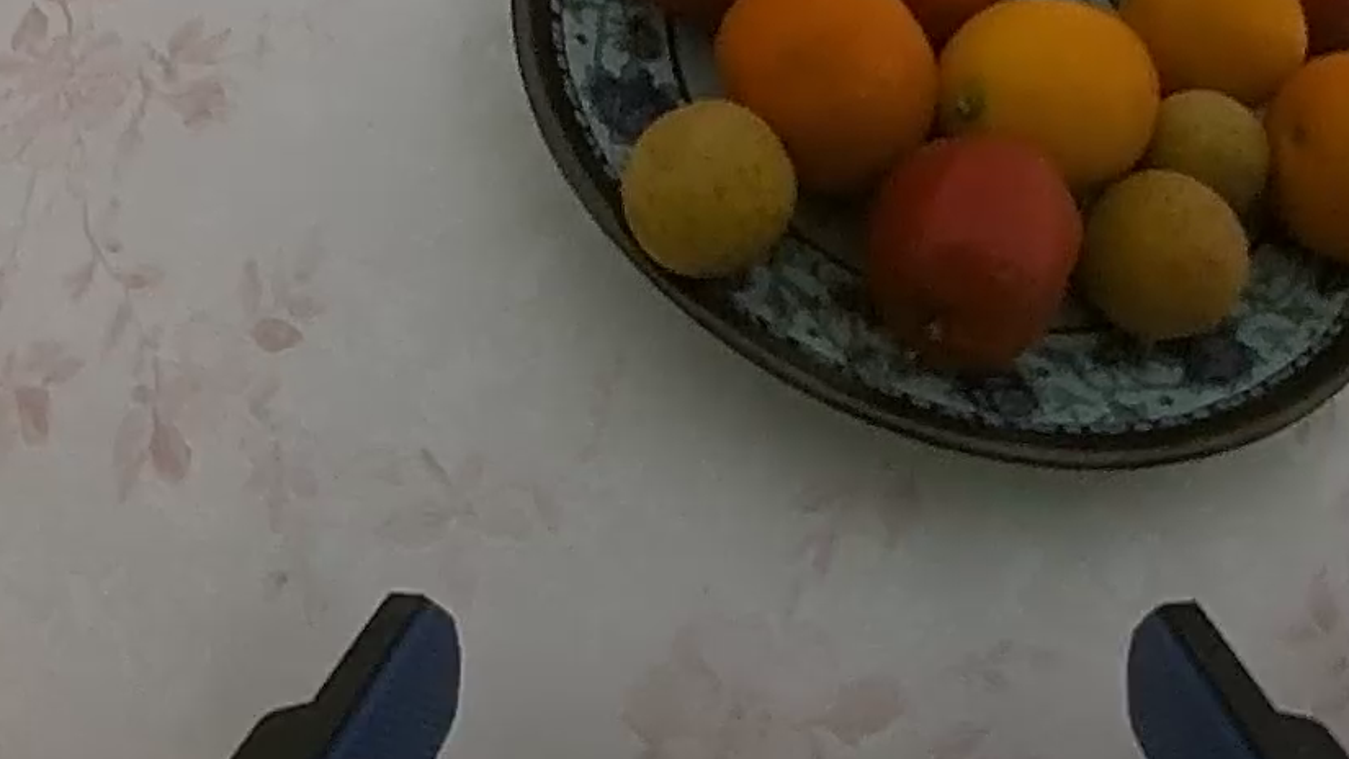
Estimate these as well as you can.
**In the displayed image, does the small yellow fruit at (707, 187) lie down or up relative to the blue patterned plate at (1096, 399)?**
up

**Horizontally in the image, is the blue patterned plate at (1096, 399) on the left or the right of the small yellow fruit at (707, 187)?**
right

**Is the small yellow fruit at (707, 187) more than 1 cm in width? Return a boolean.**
true

